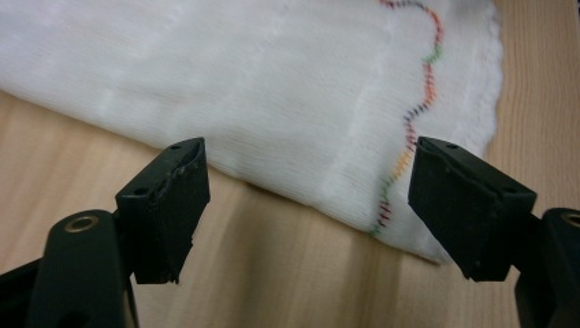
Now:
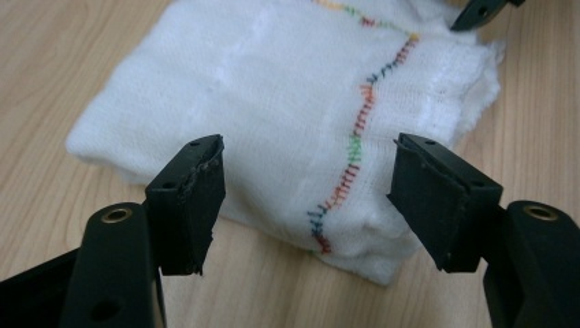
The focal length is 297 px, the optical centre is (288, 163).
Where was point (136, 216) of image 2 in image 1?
on the gripper
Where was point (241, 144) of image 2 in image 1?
moved
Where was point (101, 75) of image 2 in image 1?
out of view
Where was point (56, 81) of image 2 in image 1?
out of view
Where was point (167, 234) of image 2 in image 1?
on the gripper
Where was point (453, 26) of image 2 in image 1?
moved
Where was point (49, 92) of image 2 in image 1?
out of view
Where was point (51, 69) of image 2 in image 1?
out of view
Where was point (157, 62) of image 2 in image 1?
out of view
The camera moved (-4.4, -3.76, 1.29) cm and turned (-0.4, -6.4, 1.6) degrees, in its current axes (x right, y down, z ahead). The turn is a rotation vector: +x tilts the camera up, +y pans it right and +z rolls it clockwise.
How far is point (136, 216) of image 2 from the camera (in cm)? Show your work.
Same point in image 1: it moves with the camera, so can't triangulate
Estimated depth ≈ 6.6 cm
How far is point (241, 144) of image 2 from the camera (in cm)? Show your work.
Same point in image 1: it moved, so can't triangulate
Estimated depth ≈ 10.8 cm
